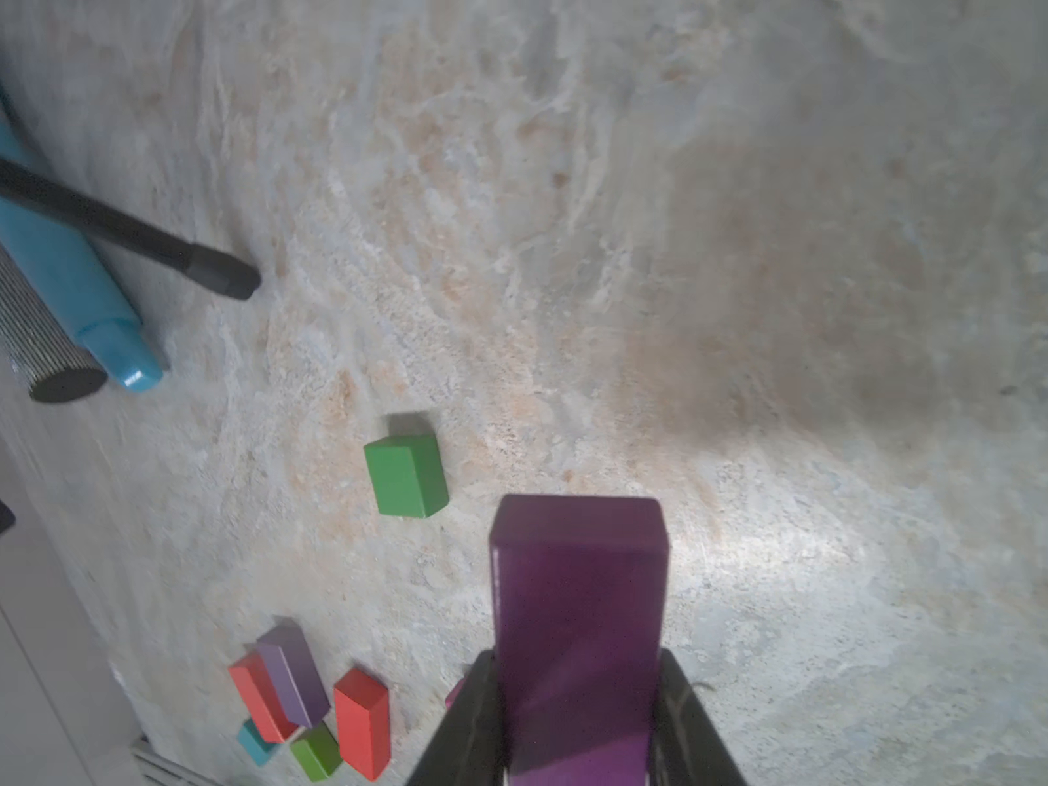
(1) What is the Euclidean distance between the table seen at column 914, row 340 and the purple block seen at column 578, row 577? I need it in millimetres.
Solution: About 104 mm
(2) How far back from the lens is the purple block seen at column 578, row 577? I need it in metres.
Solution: About 0.075 m
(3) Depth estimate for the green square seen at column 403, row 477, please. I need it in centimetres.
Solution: About 19.3 cm
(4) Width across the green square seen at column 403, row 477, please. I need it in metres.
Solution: About 0.034 m
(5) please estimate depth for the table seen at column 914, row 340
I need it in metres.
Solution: About 0.113 m
